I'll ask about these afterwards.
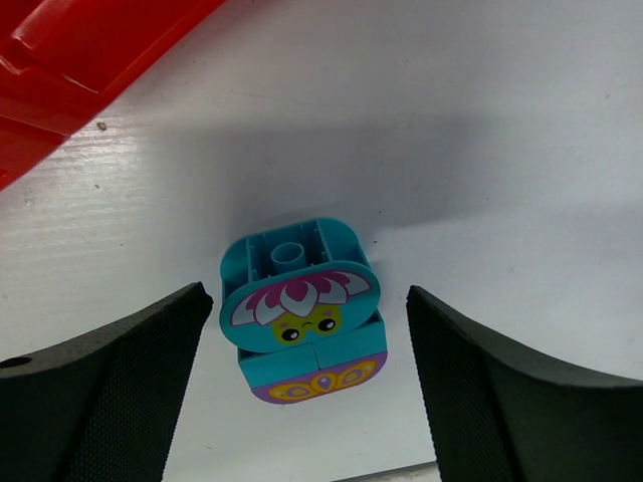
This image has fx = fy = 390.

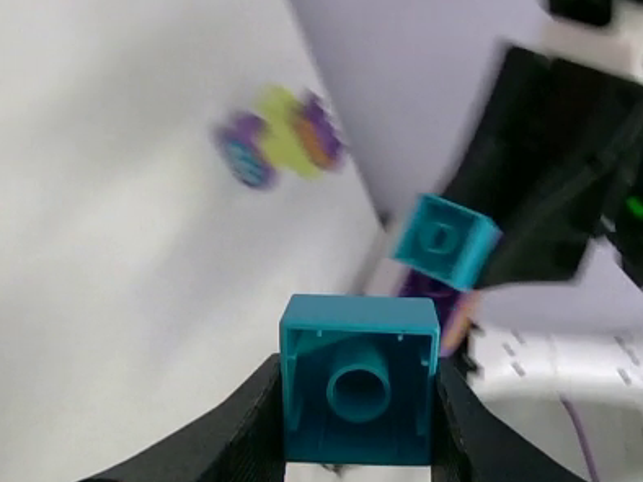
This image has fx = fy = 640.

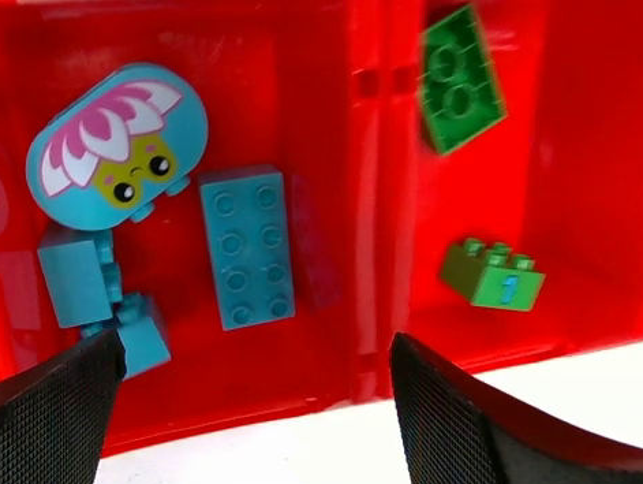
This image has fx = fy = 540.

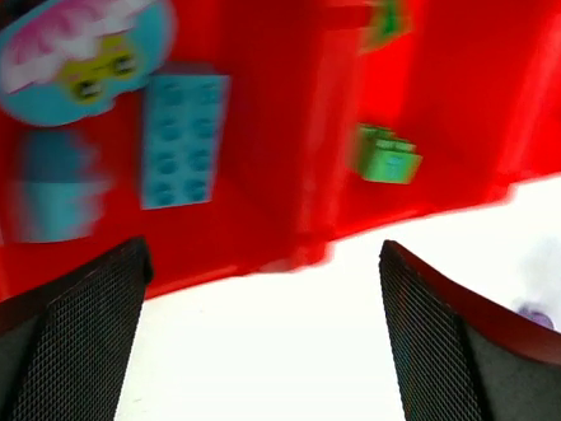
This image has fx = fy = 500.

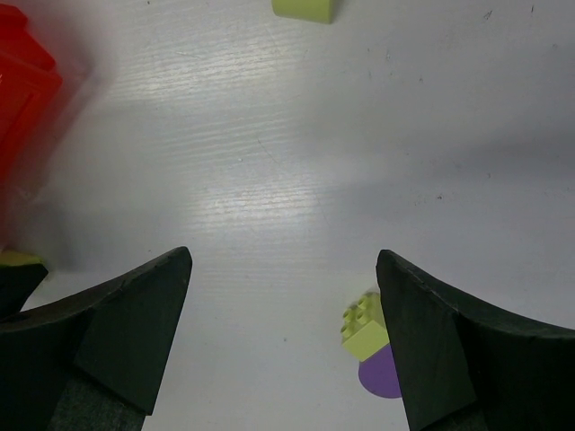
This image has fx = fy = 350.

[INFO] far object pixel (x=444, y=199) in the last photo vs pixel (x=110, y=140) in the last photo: pixel (x=110, y=140) in the last photo
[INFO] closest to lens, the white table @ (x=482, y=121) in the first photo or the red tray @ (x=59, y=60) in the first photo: red tray
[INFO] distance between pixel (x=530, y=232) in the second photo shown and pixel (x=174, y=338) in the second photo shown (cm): 30.3
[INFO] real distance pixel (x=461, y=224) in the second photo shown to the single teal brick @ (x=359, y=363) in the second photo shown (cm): 15.1
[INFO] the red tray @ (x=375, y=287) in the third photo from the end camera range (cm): 16.7
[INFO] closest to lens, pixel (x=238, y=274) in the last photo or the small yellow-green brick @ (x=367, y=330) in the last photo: small yellow-green brick @ (x=367, y=330) in the last photo
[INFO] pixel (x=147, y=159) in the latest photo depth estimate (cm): 25.1
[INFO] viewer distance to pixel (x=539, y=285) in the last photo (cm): 22.2
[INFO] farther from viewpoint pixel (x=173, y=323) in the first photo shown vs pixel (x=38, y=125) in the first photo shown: pixel (x=173, y=323) in the first photo shown
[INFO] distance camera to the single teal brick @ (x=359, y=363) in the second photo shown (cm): 11.7
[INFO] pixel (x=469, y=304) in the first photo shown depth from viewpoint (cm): 21.0
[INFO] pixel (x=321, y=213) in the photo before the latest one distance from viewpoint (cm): 20.3
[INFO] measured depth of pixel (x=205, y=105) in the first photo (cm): 12.9
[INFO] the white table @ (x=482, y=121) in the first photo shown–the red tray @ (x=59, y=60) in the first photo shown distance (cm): 13.7
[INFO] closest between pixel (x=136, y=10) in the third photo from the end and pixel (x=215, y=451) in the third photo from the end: pixel (x=136, y=10) in the third photo from the end
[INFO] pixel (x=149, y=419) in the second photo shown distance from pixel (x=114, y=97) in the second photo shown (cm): 23.2
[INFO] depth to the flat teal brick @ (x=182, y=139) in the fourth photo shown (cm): 22.0
